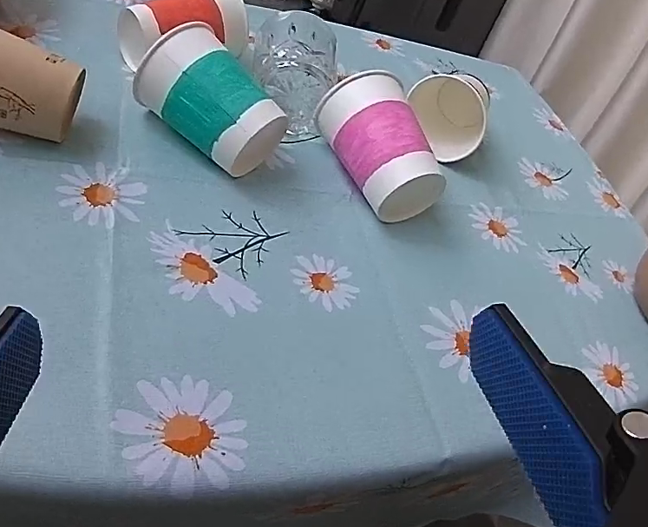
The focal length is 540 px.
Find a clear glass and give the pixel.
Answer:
(300, 69)

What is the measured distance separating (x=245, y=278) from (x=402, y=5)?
116.2cm

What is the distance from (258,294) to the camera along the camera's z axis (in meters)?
0.301

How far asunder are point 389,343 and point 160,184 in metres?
0.172

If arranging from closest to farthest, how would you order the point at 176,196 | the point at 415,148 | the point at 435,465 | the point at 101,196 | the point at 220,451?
1. the point at 220,451
2. the point at 435,465
3. the point at 101,196
4. the point at 176,196
5. the point at 415,148

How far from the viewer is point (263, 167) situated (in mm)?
375

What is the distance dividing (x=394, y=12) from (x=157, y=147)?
109.8 centimetres

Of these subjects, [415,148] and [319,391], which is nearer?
[319,391]

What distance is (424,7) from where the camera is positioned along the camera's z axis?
1.243 m

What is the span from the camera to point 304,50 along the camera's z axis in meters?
0.378

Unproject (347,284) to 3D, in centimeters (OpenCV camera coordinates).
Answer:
(1.4, 1.3, 33.2)

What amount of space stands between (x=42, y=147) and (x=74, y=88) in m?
0.047

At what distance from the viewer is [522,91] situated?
0.668m

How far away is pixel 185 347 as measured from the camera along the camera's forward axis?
26.2cm

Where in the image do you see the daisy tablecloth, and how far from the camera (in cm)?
[101,295], 26.1 cm

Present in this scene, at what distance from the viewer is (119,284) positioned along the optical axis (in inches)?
10.63

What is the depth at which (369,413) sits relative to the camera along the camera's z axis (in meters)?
0.277

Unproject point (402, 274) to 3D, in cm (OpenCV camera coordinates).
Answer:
(5.2, 0.8, 35.6)

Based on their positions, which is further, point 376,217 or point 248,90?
point 376,217
